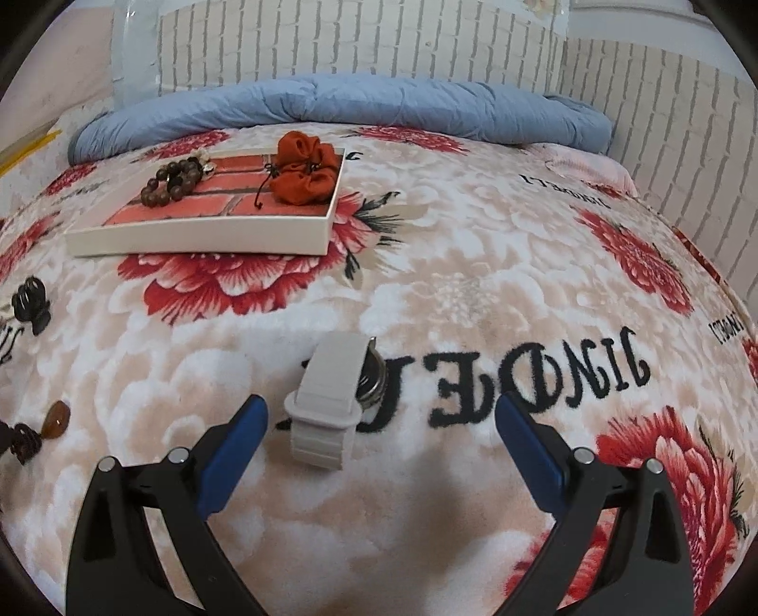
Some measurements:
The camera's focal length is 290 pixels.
Out of the watch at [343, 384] and the orange scrunchie, which is the smaller object in actual size? Format: JSON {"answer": "watch"}
camera-relative depth of the orange scrunchie versus the watch: closer or farther? Format: JSON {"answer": "farther"}
Picture-wise, does getting the watch to the orange scrunchie require moving it down or up? Format: JSON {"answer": "up"}
